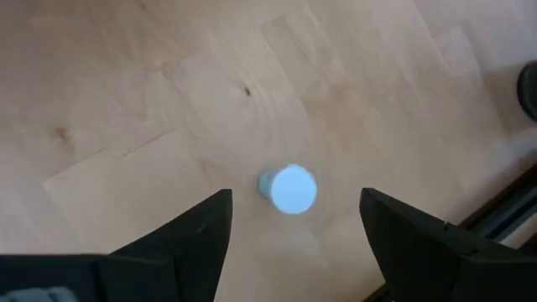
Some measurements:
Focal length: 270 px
Along the approach vector, what's the offset from the TCP to the small white-capped bottle?
=> 3.4 centimetres
